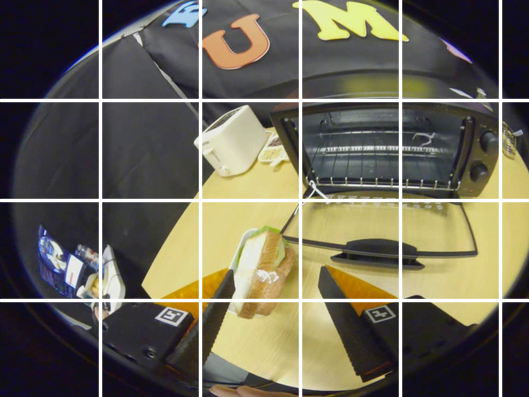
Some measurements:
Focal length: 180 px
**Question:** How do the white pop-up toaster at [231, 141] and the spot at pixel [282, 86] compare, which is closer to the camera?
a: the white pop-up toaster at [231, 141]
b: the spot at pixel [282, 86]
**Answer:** a

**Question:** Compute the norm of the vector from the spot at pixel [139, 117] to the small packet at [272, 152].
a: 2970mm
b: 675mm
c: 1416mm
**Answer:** b

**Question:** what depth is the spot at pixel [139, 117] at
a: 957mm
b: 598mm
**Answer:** b

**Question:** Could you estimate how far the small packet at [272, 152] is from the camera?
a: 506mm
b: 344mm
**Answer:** a

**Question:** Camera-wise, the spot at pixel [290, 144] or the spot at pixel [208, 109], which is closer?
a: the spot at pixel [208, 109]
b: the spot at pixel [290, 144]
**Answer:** b

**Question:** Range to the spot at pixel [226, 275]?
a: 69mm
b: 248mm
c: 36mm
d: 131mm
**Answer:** d

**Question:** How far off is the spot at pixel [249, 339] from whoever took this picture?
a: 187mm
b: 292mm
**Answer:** a

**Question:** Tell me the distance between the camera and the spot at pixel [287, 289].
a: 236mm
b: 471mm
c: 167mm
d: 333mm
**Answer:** a

